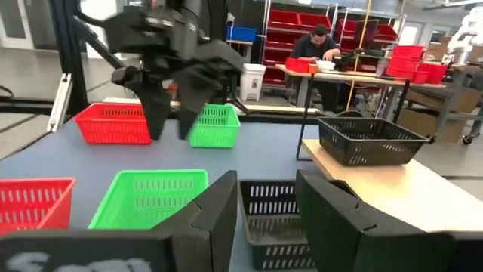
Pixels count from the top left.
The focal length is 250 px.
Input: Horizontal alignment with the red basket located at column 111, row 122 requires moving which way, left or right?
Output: Left.
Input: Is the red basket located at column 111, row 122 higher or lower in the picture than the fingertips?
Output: Higher.
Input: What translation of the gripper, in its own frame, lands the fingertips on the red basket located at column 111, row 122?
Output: 26 centimeters to the left, 8 centimeters down, 34 centimeters forward.
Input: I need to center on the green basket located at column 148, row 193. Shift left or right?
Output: Left.
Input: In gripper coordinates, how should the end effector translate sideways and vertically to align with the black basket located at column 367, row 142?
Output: 18 centimeters to the right, 8 centimeters down.
